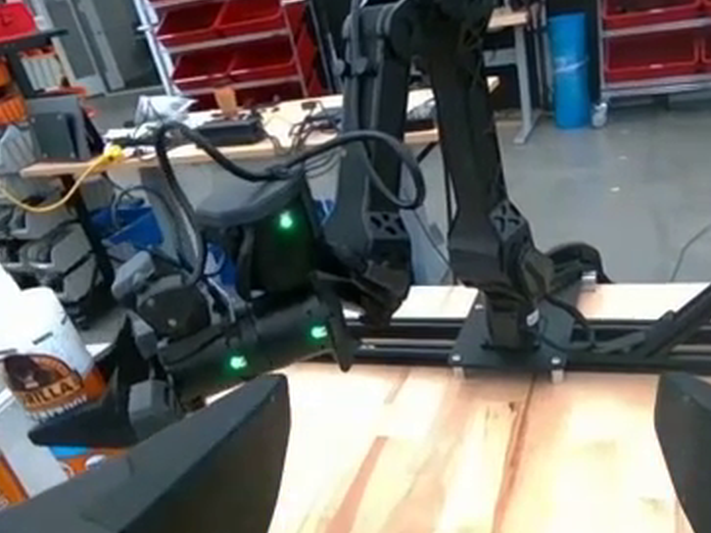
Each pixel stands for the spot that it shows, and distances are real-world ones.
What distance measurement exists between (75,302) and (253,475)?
131.77 inches

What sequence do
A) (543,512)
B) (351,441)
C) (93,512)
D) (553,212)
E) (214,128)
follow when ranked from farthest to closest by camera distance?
(553,212)
(214,128)
(351,441)
(543,512)
(93,512)

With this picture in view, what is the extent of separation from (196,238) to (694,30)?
4723 mm

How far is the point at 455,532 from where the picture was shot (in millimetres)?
502

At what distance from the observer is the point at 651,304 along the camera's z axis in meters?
0.719

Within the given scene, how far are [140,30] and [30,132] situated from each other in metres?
3.103

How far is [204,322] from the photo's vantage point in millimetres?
433

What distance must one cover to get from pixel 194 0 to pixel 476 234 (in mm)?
5270

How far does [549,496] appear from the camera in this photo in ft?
1.669

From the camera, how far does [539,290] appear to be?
64.2 cm

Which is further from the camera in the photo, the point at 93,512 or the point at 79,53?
the point at 79,53

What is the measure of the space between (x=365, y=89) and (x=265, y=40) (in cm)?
498.2

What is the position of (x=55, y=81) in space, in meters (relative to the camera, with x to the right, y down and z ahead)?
(-1.337, -0.829, 3.030)

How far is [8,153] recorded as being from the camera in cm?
284.3

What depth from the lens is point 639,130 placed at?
165.31 inches

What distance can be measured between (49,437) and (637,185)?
342.3cm

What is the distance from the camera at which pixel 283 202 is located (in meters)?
0.417

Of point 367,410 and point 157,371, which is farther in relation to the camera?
point 367,410

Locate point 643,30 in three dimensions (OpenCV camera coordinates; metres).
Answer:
(1.971, -1.618, 4.217)

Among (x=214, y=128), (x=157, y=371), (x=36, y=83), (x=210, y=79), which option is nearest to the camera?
(x=157, y=371)

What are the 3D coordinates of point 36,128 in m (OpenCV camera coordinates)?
(-1.318, -0.571, 2.801)

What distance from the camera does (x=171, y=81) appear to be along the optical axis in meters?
5.350

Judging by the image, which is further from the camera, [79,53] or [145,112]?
[79,53]
